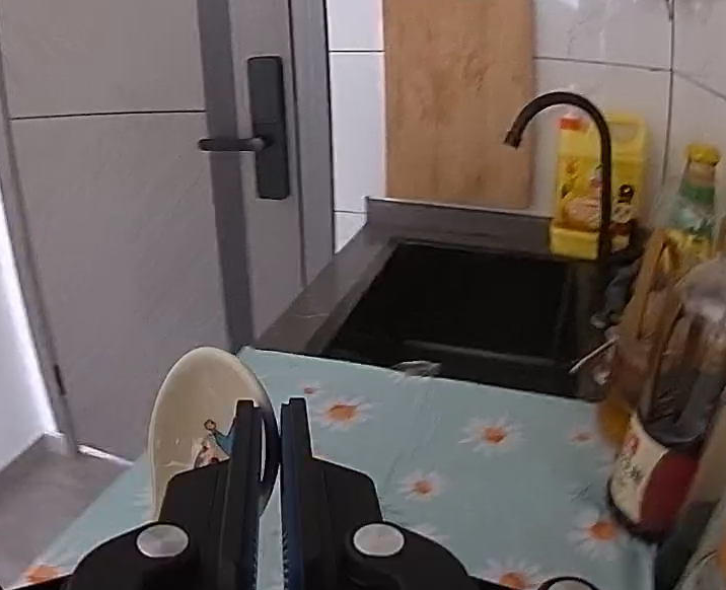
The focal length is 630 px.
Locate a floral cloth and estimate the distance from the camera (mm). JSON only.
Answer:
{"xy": [455, 447], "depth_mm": 571}

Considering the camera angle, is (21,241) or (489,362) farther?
(21,241)

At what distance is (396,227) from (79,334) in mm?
963

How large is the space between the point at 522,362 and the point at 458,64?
50.4 cm

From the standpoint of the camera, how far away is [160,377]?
1522mm

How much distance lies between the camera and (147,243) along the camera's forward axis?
135.9 cm

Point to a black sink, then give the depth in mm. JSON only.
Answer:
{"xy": [465, 305], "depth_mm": 1048}

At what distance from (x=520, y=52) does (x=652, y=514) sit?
746 mm

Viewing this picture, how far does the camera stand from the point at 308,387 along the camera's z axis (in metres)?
0.659

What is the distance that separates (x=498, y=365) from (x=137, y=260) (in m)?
0.858

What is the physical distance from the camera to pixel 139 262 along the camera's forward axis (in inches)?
54.64

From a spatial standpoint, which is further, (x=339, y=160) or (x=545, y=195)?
(x=339, y=160)

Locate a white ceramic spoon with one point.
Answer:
(197, 417)

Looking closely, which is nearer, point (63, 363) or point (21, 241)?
point (21, 241)

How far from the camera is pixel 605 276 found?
0.894 m

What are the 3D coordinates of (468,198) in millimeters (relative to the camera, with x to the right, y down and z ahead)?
(184, -164, 1056)

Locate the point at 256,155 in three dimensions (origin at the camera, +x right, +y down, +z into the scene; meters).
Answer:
(-0.205, -0.271, 1.178)

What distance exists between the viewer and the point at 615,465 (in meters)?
0.492

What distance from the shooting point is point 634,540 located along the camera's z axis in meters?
0.449

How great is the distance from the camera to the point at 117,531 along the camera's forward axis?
45.5 centimetres
